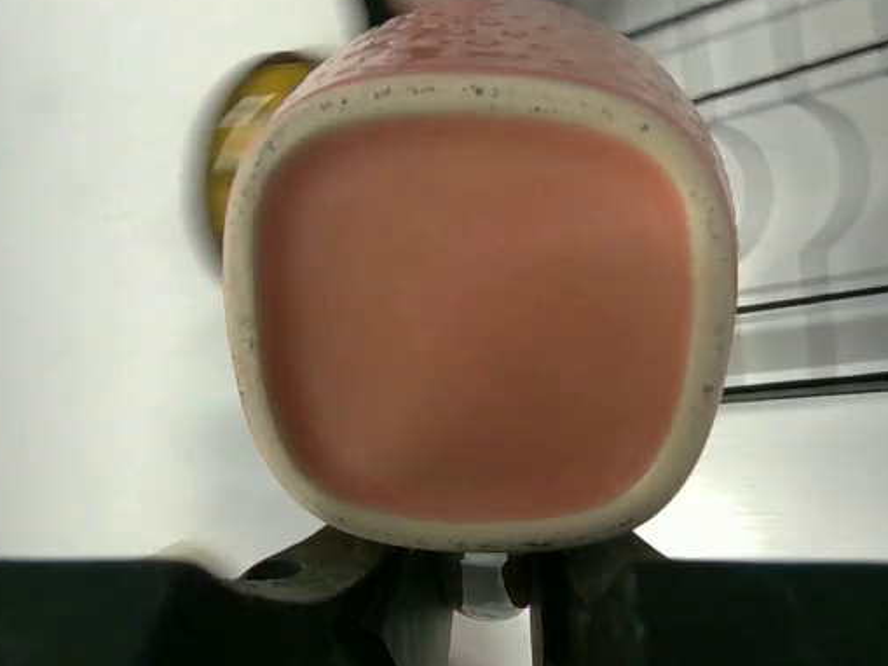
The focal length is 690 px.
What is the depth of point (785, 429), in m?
0.299
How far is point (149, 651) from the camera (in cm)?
3.1
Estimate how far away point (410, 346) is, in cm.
7.7
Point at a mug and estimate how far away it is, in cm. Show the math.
Pixel: (482, 241)
Endpoints: (224, 274), (735, 274)
Apparent size = 735 - 224 = 511 px
Actual size: about 5.6 cm
Depth = focal length * actual size / apparent size = 690 * 5.6 / 511 = 7.6 cm
